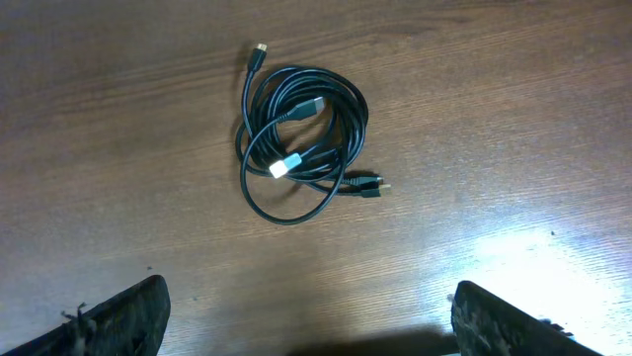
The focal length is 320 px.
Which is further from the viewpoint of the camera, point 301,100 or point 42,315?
point 42,315

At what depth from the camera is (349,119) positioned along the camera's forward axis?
321 mm

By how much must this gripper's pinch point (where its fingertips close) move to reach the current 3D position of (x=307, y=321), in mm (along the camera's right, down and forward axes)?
(-6, 118, 245)

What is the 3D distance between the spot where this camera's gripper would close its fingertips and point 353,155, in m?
0.237

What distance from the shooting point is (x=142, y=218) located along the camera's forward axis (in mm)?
362

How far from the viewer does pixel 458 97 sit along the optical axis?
1.086 feet

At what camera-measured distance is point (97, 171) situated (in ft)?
1.211

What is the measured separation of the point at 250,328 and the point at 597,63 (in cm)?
45.0

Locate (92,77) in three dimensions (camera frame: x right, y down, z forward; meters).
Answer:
(-0.260, -0.118, 0.374)

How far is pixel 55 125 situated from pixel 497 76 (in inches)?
19.64

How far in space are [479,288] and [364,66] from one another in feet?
0.971

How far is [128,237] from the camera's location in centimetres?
36.2

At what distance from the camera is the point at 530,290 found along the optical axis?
31.9 cm

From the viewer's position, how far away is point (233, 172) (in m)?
0.353

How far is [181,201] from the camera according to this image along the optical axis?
35.8 cm

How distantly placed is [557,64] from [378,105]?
0.184 metres

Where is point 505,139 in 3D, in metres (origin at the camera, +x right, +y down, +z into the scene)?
(0.196, -0.038, 0.325)

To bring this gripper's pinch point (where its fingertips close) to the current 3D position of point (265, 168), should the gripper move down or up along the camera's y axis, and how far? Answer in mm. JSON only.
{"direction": "up", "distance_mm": 44}

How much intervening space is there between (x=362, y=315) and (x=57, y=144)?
1.314ft

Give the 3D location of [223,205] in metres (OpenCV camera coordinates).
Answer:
(-0.098, 0.030, 0.352)

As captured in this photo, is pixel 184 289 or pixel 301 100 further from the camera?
pixel 184 289

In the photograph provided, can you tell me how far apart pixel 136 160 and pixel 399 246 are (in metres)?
0.306

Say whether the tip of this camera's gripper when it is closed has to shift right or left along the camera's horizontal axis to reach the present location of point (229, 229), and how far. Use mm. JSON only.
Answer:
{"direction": "left", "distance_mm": 91}

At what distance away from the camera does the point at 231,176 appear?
0.353m

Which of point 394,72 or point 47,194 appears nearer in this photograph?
point 394,72
